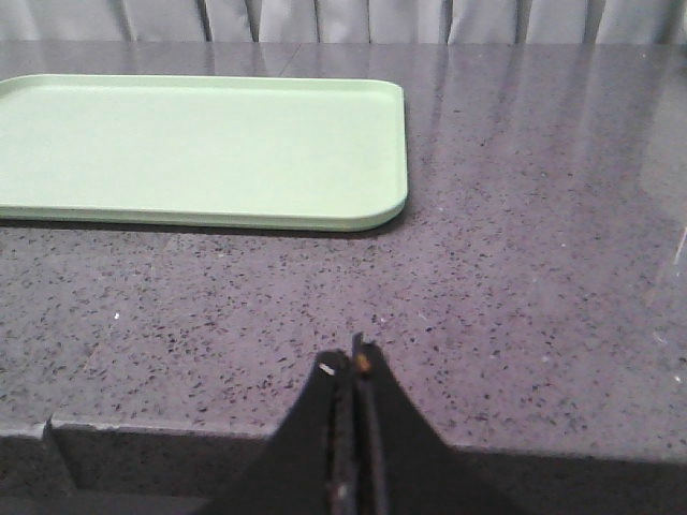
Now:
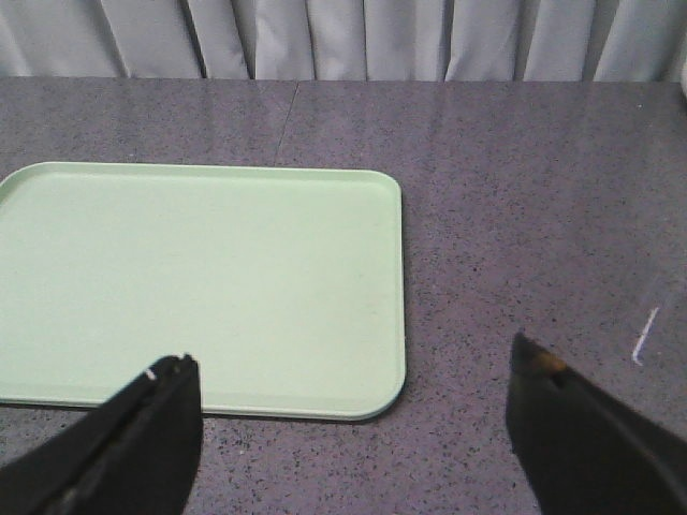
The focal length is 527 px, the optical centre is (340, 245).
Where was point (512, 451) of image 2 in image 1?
[530, 256]
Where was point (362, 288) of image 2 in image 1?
[361, 153]
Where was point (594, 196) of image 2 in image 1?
[604, 104]
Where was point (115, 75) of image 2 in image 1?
[121, 39]
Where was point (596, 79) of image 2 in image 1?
[598, 42]
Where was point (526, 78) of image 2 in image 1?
[528, 41]
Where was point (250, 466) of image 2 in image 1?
[230, 265]
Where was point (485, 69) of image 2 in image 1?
[487, 34]
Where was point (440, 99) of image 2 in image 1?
[443, 52]
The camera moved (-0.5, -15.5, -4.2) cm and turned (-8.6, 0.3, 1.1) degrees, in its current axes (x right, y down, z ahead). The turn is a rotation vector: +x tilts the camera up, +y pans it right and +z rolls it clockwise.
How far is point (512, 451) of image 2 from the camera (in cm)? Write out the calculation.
Same point in image 1: (530, 256)
Lens distortion: small
Corrected for the turn = (530, 256) rotated by (8.6, -0.3, -1.1) degrees = (528, 173)
Disparity in y = 173 − 451 = -278 px
Pixels from centre = 173 − 245 = -72 px
Depth = (focal length × move down − pixels from centre × move ahead) / disparity = (527 × (-15.5) − (-72) × (-4.2)) / (-278) = (-8168.5 − 302.4) / (-278) = -8470.9 / (-278) = 30.5 cm
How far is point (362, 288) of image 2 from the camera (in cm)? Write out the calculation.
Same point in image 1: (361, 153)
Lens distortion: small
Corrected for the turn = (361, 153) rotated by (8.6, -0.3, -1.1) degrees = (356, 68)
Disparity in y = 68 − 288 = -220 px
Pixels from centre = 68 − 245 = -177 px
Depth = (focal length × move down − pixels from centre × move ahead) / disparity = (527 × (-15.5) − (-177) × (-4.2)) / (-220) = (-8168.5 − 743.4) / (-220) = -8911.9 / (-220) = 40.5 cm
